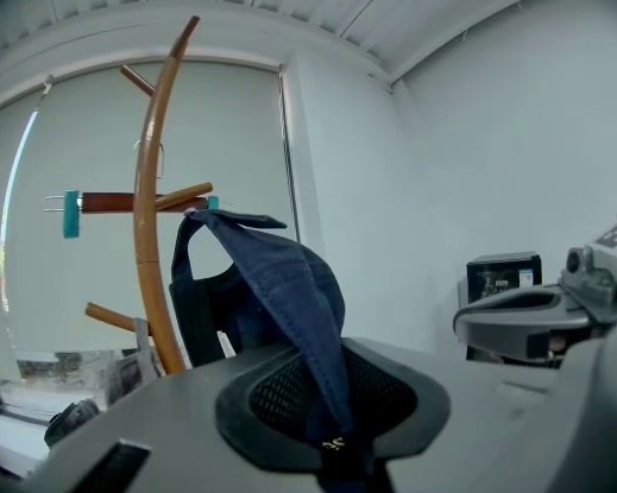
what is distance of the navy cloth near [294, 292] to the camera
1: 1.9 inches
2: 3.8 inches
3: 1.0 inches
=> 2: 3.8 inches
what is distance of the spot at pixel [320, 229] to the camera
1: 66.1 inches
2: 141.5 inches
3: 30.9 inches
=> 3: 30.9 inches
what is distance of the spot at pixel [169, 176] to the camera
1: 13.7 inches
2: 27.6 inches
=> 2: 27.6 inches
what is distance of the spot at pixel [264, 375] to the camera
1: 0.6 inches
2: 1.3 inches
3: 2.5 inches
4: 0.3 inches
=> 3: 2.5 inches
